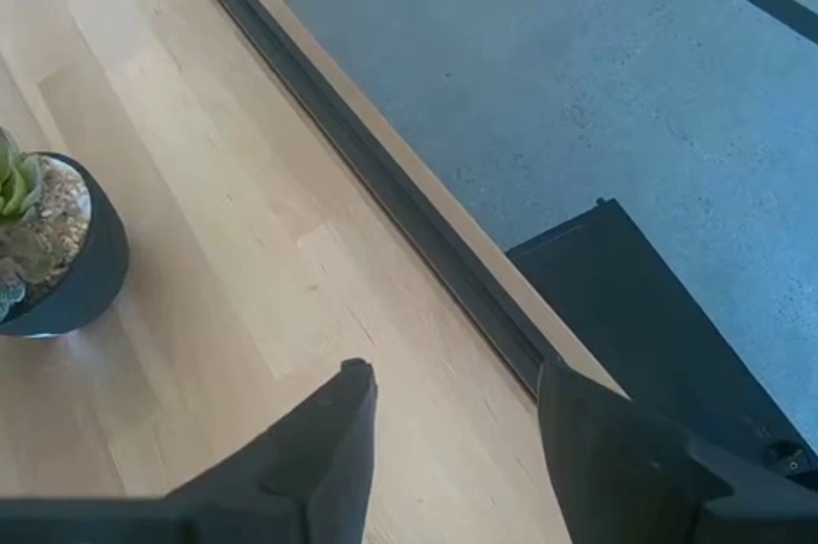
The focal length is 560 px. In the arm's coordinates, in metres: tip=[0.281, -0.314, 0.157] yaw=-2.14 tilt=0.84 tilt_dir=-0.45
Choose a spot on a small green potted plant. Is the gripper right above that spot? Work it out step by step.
Small green potted plant: at (4, 241)
Going straight down, the gripper lands at: (469, 513)
Error right in the image ≈ -0.205 m
Error up in the image ≈ 0.111 m
Image right, in the arm's axes = (cos(yaw), sin(yaw)) = (cos(-2.14), sin(-2.14)) = (-0.539, -0.842)
Image up, in the arm's axes = (-sin(yaw), cos(yaw)) = (0.842, -0.539)
Move = error right * image right + error up * image up = -0.205 * (-0.539, -0.842) + 0.111 * (0.842, -0.539) = (0.204, 0.113) m
Goal = tip + move = (0.281, -0.314) + (0.204, 0.113) = (0.485, -0.201) m
Distance to move = sqrt(0.204^2 + 0.113^2) = 0.233 m
Lined up (within 0.02 m)? 0.233 >= 0.02, so no
